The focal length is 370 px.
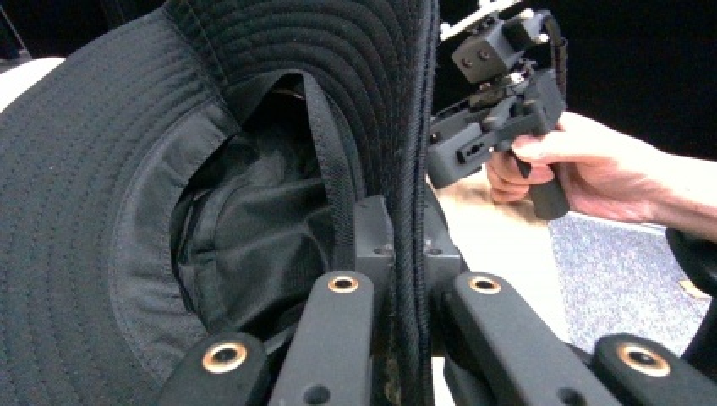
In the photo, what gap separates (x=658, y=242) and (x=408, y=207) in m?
1.46

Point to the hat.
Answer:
(109, 210)

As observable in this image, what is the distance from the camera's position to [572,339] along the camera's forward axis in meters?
0.92

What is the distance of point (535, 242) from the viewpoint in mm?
295

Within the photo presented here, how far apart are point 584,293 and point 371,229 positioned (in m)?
1.14

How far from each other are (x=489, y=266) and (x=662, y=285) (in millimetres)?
1123

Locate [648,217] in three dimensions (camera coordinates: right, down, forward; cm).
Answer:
(20.9, 1.0, 26.2)

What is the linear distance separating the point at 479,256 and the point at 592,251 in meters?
1.06

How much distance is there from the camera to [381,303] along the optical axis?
81mm

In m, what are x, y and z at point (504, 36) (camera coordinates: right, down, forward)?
(0.100, -0.114, 0.250)

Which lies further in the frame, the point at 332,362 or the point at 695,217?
the point at 695,217

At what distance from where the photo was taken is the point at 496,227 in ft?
0.99

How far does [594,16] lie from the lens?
2.389ft

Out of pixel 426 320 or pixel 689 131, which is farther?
pixel 689 131

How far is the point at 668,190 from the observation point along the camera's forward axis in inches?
9.55

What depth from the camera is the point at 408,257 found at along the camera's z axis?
0.251 feet

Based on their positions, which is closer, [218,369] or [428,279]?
[218,369]

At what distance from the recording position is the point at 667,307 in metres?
1.01
